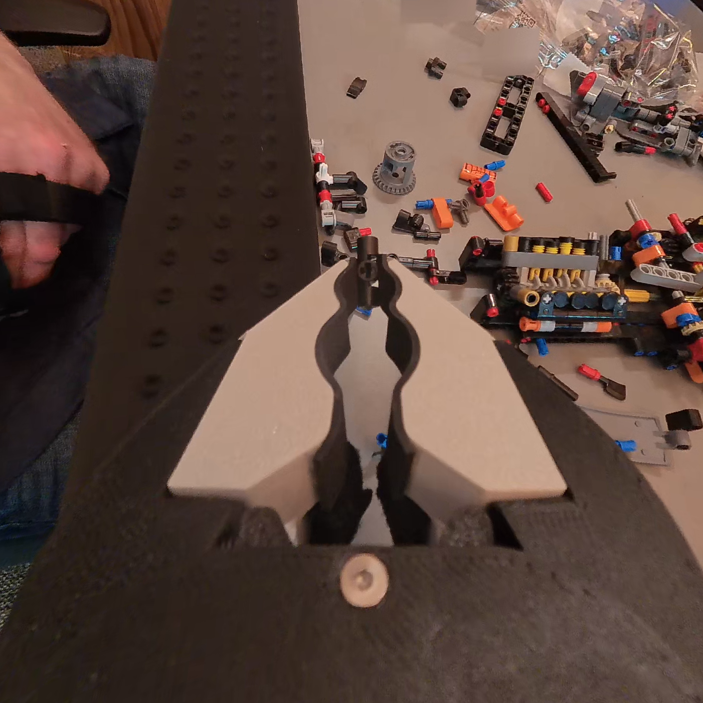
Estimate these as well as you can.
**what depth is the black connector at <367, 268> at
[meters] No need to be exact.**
0.13 m

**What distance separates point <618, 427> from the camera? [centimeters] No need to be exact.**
20 cm

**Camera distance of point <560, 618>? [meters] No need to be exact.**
0.05 m

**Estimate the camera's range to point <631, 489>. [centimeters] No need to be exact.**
7 cm

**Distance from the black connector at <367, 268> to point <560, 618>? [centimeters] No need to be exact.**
10 cm

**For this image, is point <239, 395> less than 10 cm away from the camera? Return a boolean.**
true

